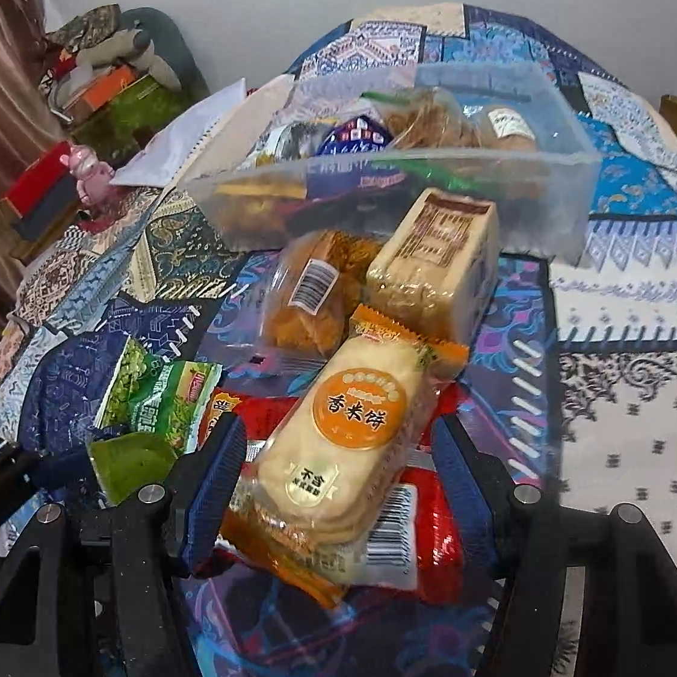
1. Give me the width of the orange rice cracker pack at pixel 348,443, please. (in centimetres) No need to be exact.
Maybe 4 centimetres.
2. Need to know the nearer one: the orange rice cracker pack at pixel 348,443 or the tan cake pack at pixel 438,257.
Looks like the orange rice cracker pack.
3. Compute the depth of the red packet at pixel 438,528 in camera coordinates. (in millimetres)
Estimated at 111 millimetres.
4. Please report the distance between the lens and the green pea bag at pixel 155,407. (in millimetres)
Maybe 175 millimetres.
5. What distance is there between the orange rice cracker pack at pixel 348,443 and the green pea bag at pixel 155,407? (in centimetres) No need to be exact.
About 12 centimetres, straight-line.
